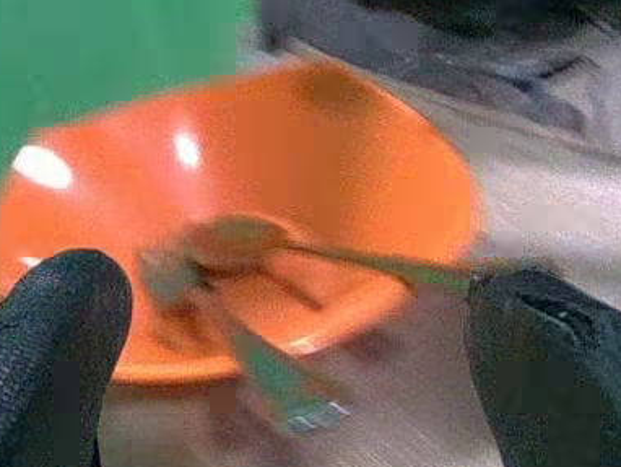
Depth of point [93, 230] minus depth of point [192, 418]? I need it in inches.
Answer: Behind point [192, 418], at a greater camera distance, sits point [93, 230], by 1.9 inches.
From this vantage point, how far off is point [124, 23]? I need it in inches.
Answer: Point [124, 23] has a depth from the camera of 15.4 inches.
What's the depth of point [508, 326] in this frame? I need it in inches.
Answer: From the viewpoint of this photo, point [508, 326] is 3.5 inches away.
Checking: how far is point [192, 418] from point [93, 230]? I need it in inches.
Answer: The 3D distance between point [192, 418] and point [93, 230] comes to 4.2 inches.
Could you work out the distance between point [511, 407] and point [508, 326]? I need it in inches.
Answer: From point [511, 407] to point [508, 326] it is 0.5 inches.
How far are point [483, 378] and point [527, 375] from each other? I need it in inches.
Answer: The Euclidean distance from point [483, 378] to point [527, 375] measures 0.6 inches.
Estimate how far from the lens point [483, 378] is. I need it in inches.
Answer: The estimated depth of point [483, 378] from the camera is 3.9 inches.
